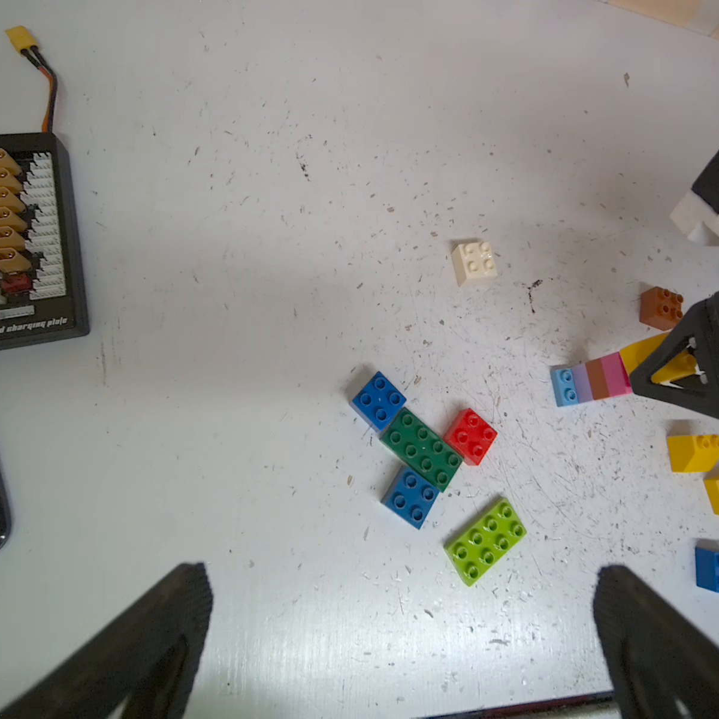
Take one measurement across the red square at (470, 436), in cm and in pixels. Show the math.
Actual span ≈ 3.4 cm
Edge pixels: (453, 423), (488, 450)
Span in the image = √((488 - 453)² + (450 - 423)²) = 44 px
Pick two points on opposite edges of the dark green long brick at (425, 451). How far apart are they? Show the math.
Actual span ≈ 6.2 cm
Edge pixels: (391, 423), (453, 475)
Span in the image = √((453 - 391)² + (475 - 423)²) = 81 px
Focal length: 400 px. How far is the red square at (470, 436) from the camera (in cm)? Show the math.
Distance from the camera = focal length · actual span / span in the image = 400 · 3.4 / 44 = 30.9 cm
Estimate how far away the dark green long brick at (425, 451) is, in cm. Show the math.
Distance from the camera = focal length · actual span / span in the image = 400 · 6.2 / 81 = 30.6 cm
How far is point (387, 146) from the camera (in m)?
0.383
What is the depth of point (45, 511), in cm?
26.0
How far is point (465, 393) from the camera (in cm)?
34.7
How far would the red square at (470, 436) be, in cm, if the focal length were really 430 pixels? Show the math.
Distance from the camera = focal length · actual span / span in the image = 430 · 3.4 / 44 = 33.2 cm
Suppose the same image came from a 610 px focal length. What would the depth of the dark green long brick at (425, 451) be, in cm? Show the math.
Distance from the camera = focal length · actual span / span in the image = 610 · 6.2 / 81 = 46.7 cm
